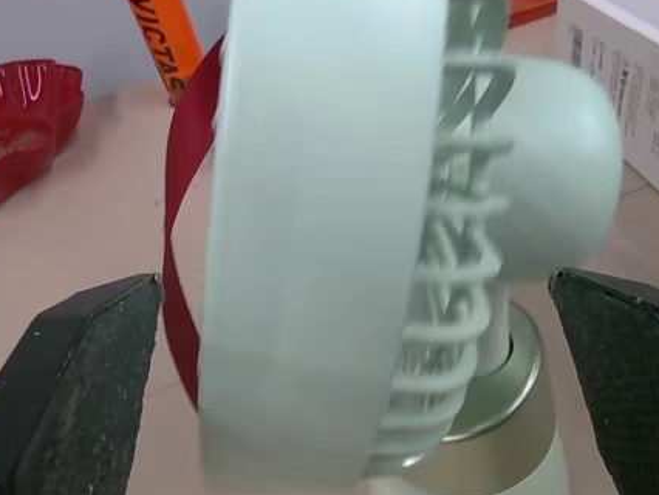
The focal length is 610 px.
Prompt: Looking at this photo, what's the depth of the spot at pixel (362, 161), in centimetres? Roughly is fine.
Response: About 7 cm.

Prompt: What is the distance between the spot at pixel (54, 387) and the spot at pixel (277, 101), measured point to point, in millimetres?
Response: I get 39 mm.

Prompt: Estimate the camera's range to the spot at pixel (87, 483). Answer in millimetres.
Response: It's about 69 mm away.

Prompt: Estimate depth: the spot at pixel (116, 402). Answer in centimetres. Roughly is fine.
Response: Close to 8 cm.

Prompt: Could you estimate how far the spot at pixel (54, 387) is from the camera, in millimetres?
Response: The spot at pixel (54, 387) sits about 64 mm away.

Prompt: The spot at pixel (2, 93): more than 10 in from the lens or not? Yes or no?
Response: yes

